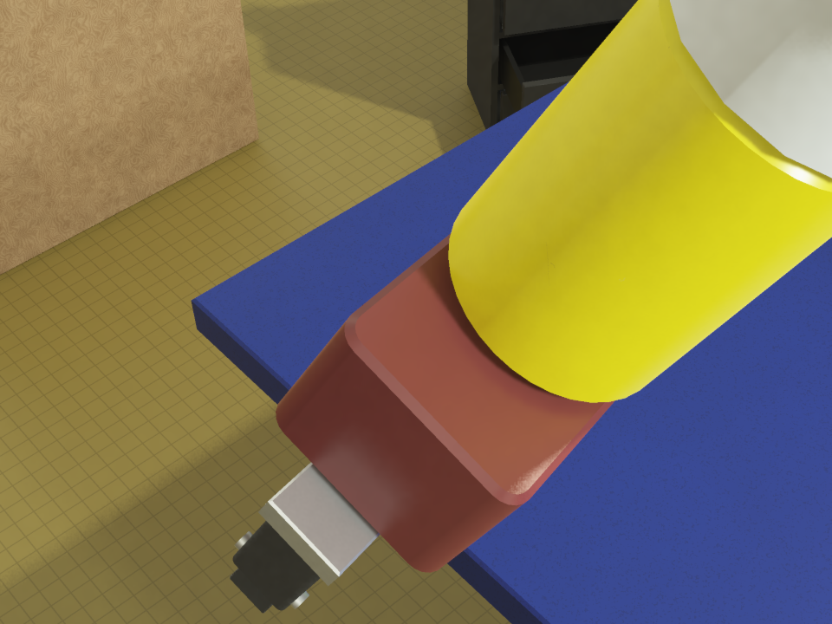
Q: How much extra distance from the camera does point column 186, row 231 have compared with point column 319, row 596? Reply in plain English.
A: Depth difference is 0.44 m.
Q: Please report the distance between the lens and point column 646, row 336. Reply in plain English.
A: Around 0.22 m.
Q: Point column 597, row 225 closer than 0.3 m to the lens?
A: yes
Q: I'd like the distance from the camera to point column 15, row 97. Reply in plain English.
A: I'd say 1.72 m.
